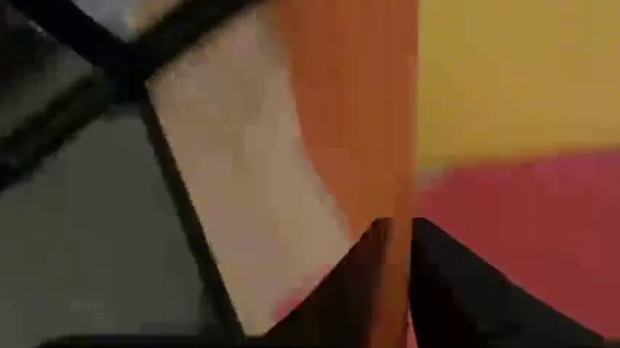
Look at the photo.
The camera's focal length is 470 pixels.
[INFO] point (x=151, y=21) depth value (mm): 636
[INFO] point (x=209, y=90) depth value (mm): 570
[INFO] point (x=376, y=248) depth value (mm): 85
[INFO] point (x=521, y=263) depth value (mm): 353
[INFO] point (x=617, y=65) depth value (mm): 372
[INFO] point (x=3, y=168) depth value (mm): 654
